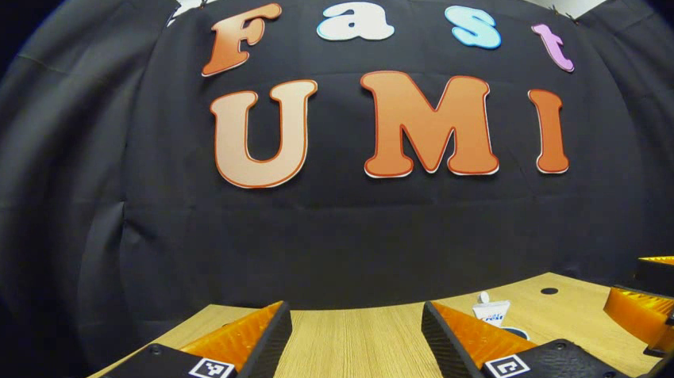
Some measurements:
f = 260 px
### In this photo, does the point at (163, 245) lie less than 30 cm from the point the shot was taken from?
Nope

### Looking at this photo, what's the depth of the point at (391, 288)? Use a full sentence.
In camera coordinates, the point at (391, 288) has a depth of 59.7 cm.

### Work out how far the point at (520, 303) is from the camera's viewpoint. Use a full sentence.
The depth at the point at (520, 303) is 44.7 cm.

